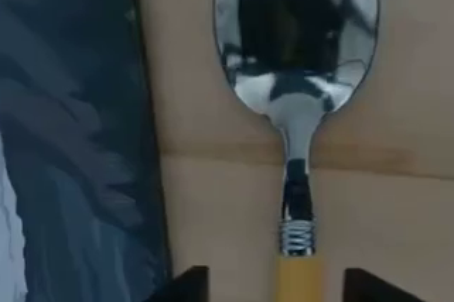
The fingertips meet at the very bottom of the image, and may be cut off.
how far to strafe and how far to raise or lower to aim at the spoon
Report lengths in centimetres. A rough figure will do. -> Aiming the tool tip at the spoon without moving forward requires 0 centimeters to the right and 6 centimeters up.
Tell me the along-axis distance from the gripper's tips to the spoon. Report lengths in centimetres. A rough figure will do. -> Counting only the direction the gripper points, the spoon is ahead of the jaw tips by 3 centimeters.
